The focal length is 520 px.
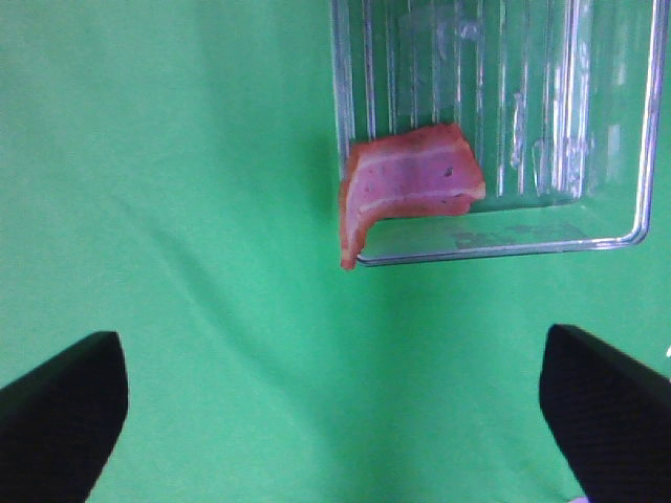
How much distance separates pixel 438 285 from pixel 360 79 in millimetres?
120

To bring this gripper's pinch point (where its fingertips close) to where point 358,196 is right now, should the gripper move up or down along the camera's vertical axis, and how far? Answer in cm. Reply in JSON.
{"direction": "up", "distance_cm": 4.7}

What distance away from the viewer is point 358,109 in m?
0.263

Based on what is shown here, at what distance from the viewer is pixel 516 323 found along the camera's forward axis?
0.973 ft

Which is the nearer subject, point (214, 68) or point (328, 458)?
point (214, 68)

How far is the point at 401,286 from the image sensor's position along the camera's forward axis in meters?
0.290

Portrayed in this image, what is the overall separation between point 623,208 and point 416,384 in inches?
5.82

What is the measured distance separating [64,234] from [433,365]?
21.8 centimetres

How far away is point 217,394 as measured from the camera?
1.008ft

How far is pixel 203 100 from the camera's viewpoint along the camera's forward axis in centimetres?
26.1

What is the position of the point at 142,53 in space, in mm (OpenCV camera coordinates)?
(-94, -85, 255)

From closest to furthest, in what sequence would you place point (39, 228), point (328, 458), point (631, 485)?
point (631, 485)
point (39, 228)
point (328, 458)

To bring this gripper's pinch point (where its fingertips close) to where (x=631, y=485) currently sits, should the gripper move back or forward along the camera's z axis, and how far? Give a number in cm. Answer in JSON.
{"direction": "back", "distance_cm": 3.0}

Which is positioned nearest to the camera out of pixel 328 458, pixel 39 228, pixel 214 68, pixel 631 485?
pixel 631 485

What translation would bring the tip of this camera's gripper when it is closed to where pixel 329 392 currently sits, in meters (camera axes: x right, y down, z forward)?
(-0.002, 0.066, 0.187)

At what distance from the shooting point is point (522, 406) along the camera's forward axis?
0.312 metres

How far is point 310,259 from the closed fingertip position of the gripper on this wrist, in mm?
165

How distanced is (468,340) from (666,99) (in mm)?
163

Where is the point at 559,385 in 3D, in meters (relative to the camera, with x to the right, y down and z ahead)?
(0.049, 0.034, 0.113)

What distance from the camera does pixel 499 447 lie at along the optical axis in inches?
12.59

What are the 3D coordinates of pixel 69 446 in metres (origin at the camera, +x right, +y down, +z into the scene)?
(-0.049, 0.040, 0.096)

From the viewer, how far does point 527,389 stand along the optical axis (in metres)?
0.309

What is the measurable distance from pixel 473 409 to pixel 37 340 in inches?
10.08

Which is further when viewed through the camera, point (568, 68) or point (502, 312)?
point (502, 312)

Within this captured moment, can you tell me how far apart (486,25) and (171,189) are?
7.04 inches

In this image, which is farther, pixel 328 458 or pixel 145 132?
pixel 328 458

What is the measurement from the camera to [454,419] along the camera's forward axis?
314 mm
